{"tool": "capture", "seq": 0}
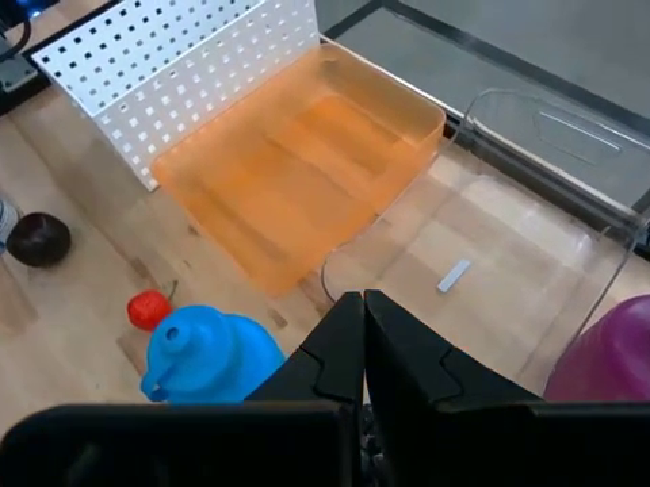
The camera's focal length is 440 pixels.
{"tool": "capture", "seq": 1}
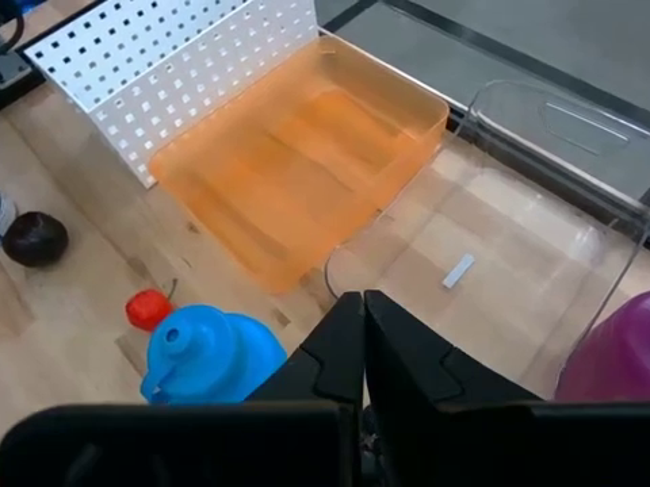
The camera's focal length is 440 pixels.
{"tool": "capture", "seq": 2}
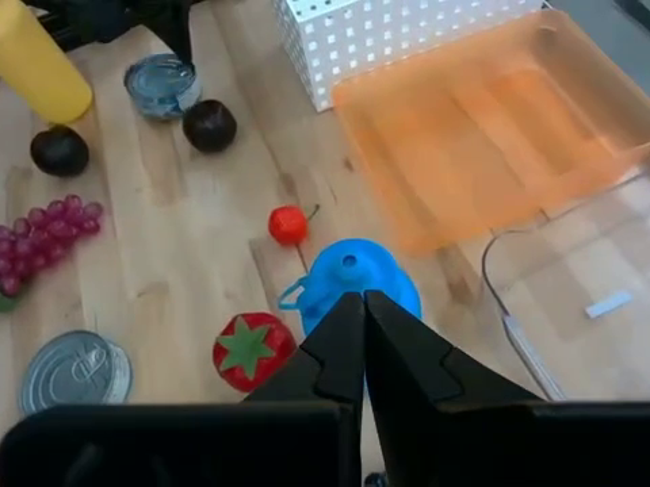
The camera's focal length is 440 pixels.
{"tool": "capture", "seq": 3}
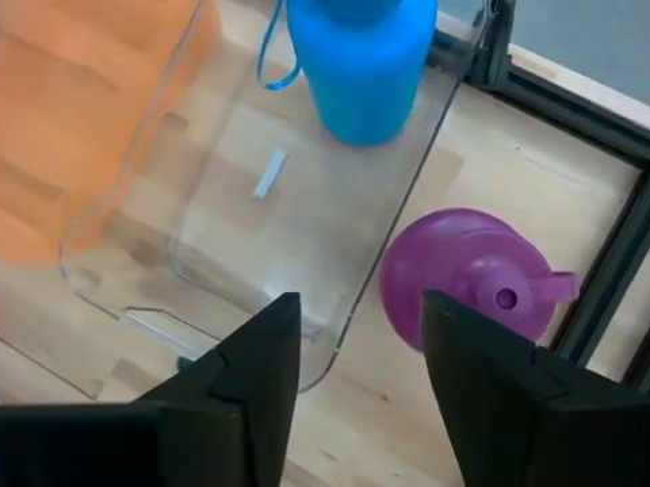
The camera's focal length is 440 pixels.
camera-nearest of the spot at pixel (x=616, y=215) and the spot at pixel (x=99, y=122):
the spot at pixel (x=616, y=215)
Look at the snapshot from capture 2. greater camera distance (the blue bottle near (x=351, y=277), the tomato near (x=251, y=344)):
the tomato
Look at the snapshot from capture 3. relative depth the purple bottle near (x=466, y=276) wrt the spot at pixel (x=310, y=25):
-0.05 meters
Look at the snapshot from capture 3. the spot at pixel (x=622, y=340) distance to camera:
0.31 meters
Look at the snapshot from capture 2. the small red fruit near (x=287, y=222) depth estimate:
0.41 meters
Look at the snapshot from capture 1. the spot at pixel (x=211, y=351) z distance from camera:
0.21 meters
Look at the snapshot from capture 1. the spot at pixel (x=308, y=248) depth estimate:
0.42 meters
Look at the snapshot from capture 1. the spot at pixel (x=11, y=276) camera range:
0.47 meters
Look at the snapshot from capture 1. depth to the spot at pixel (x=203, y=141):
0.47 meters
